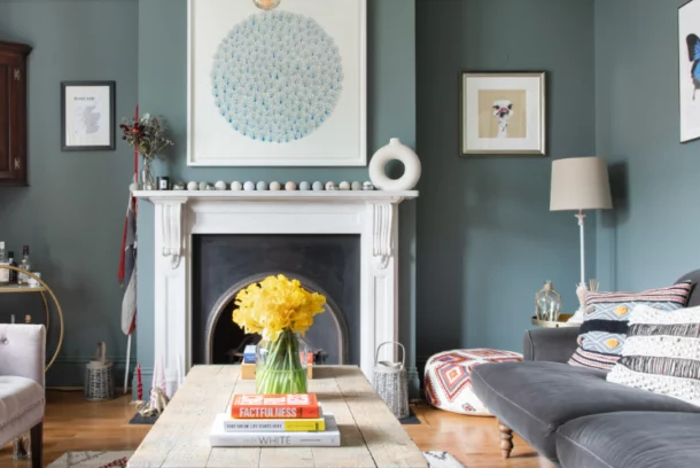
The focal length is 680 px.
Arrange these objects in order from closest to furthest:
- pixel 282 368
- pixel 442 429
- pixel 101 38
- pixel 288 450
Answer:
pixel 288 450
pixel 282 368
pixel 442 429
pixel 101 38

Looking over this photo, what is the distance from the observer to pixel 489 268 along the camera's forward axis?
4.55 m

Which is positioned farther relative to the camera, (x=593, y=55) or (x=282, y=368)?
(x=593, y=55)

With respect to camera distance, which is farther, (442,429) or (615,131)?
(615,131)

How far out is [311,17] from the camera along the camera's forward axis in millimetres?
4133

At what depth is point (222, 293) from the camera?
410 centimetres

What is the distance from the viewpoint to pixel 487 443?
3425 mm

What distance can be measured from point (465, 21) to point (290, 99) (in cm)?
133

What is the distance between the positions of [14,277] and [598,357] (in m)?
3.45

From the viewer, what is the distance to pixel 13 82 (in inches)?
168

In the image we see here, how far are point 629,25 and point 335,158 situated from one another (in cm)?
190

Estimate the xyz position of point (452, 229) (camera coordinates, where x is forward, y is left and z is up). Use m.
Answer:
(4.53, -0.66, 0.03)

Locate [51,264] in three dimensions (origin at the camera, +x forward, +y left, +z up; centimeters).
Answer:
(436, 200, -20)

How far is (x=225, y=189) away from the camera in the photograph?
4012 millimetres

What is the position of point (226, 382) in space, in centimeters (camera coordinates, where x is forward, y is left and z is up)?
(240, 44, -53)

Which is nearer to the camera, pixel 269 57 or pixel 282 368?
pixel 282 368

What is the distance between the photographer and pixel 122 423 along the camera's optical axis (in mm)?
3576

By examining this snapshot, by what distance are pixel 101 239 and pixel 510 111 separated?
283cm

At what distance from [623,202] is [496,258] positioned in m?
0.82

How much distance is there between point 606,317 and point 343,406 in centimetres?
147

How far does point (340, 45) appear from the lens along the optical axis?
415 centimetres

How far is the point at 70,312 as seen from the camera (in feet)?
14.4

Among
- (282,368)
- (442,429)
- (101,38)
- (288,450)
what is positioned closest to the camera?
(288,450)
